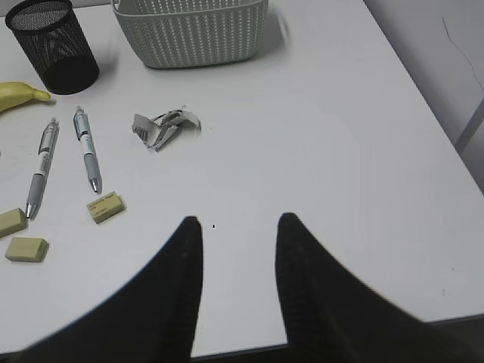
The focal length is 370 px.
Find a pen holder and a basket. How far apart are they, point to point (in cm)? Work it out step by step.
Pen holder: at (44, 26), depth ≈ 47.0 cm
Basket: at (170, 33), depth ≈ 47.0 cm
Gap across the image ≈ 15.9 cm
Depth gap = 47.0 - 47.0 = 0.0 cm
Distance = sqrt(gap across the image^2 + depth gap^2) = sqrt(15.9^2 + 0.0^2) = 15.9 cm
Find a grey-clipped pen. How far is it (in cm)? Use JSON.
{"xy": [49, 136], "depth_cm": 45.2}
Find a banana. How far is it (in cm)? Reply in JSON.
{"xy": [16, 94], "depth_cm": 47.3}
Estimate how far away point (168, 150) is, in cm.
43.6
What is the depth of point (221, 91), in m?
0.492
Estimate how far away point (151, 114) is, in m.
0.472
